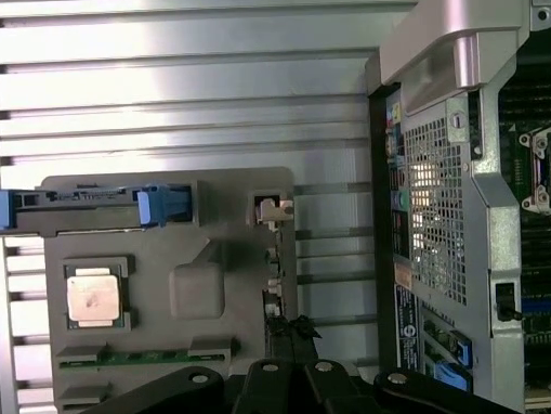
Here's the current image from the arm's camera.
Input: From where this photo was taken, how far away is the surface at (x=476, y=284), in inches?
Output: 9.0 inches
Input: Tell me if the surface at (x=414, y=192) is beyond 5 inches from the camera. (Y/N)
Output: Y
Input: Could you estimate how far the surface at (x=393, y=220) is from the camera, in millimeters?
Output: 362 millimeters
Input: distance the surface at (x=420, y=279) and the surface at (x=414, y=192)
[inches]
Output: 2.5 inches
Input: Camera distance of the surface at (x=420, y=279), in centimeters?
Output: 31.2 centimeters
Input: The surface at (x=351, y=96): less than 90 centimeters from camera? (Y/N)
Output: Y
